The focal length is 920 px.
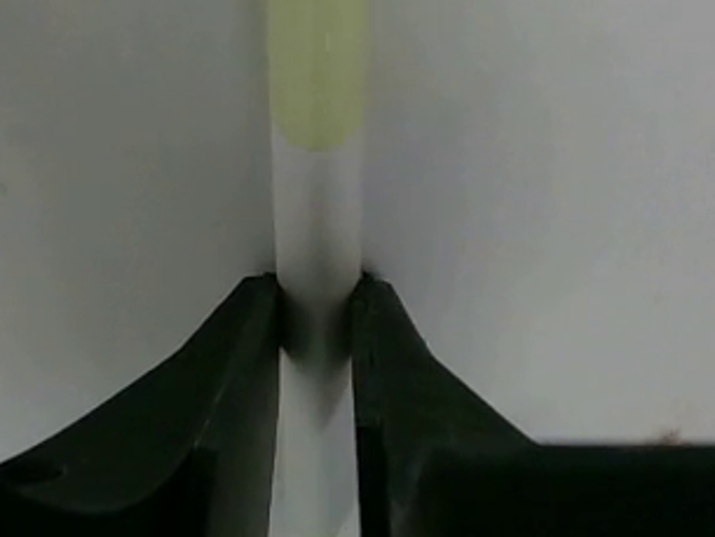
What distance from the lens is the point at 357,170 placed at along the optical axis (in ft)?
0.447

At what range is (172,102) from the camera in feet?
0.434

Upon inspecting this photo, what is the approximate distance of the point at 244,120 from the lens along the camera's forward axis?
0.134m

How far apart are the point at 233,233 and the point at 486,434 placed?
73 millimetres

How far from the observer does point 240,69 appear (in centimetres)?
12.9

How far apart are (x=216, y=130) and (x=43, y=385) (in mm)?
66

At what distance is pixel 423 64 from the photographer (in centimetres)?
12.8

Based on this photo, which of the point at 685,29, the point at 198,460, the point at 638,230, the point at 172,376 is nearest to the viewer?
the point at 198,460

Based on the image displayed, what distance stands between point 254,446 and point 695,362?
0.303 feet

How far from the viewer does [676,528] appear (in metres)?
0.033

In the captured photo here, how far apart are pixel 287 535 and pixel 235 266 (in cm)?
7.3

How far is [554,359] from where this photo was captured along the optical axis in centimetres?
16.6

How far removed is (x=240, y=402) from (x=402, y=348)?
0.071 feet

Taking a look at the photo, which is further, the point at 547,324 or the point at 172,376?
the point at 547,324

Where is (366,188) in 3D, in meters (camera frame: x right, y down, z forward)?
(0.001, -0.012, 0.142)

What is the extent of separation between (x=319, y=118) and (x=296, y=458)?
76mm

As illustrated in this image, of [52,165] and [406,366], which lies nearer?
[406,366]

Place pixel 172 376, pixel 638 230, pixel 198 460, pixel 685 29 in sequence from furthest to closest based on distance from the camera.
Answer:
pixel 638 230 > pixel 685 29 > pixel 172 376 > pixel 198 460

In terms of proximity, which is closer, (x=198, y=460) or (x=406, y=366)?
(x=198, y=460)

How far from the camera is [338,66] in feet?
0.398

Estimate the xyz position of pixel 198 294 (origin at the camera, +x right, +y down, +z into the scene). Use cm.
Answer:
(-2.7, 0.4, 15.6)

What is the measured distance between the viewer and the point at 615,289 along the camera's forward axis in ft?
0.509

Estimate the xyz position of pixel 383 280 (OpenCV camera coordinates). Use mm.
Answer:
(4, 2, 143)
